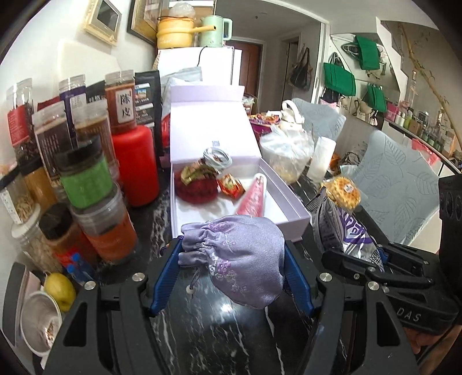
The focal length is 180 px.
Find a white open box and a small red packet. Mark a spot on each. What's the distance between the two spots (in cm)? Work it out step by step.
White open box: at (292, 213), depth ~ 33.0 cm
Small red packet: at (231, 187), depth ~ 37.6 cm
Gap in the image plane ~ 12.9 cm
Depth gap = 37.6 - 33.0 = 4.6 cm
Distance = sqrt(gap in the image plane**2 + depth gap**2) = sqrt(12.9**2 + 4.6**2) = 13.7 cm
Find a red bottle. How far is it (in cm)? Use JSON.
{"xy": [138, 165], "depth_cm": 29.6}
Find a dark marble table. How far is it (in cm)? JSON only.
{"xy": [207, 331], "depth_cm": 17.4}
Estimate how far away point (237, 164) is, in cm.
43.6
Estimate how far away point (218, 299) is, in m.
0.213
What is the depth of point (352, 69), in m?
1.427
